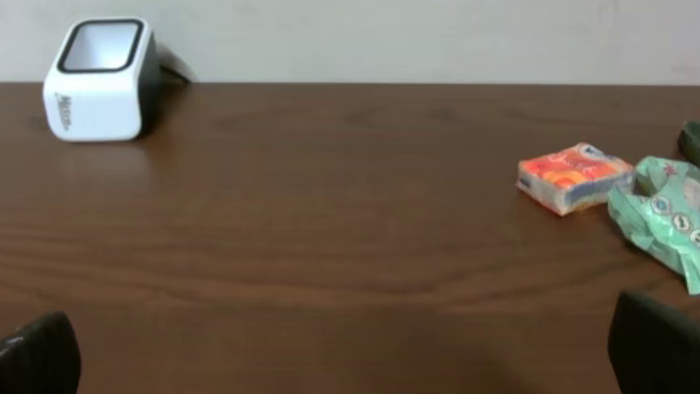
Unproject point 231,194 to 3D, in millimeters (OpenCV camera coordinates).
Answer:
(-97, -2, 427)

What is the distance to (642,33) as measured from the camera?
1.878ft

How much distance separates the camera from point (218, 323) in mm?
318

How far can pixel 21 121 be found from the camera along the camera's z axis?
529mm

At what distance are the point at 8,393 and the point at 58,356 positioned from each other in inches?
0.49

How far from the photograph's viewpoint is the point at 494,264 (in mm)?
363

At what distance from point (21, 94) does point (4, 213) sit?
0.813ft

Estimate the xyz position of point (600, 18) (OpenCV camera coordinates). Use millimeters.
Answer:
(271, -193, 561)

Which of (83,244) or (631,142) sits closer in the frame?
(83,244)

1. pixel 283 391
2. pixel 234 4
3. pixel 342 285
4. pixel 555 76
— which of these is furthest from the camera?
pixel 555 76

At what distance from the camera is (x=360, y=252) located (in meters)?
0.371

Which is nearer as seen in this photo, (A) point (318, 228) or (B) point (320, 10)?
(A) point (318, 228)

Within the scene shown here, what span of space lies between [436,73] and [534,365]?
378mm

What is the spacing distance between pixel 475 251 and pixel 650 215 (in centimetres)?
11.6

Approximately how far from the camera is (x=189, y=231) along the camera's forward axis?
0.387 metres

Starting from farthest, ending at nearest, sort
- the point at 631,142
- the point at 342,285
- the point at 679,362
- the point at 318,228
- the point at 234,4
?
the point at 234,4 → the point at 631,142 → the point at 318,228 → the point at 342,285 → the point at 679,362

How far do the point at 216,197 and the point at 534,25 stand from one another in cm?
38.8

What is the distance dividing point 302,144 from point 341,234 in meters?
0.137

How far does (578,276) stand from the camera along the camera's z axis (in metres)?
0.352

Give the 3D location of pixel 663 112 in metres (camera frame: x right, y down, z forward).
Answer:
(0.329, -0.090, 0.553)

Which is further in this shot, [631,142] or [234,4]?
[234,4]

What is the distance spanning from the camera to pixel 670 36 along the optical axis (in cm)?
57.5

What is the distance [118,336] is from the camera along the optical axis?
30.7 cm
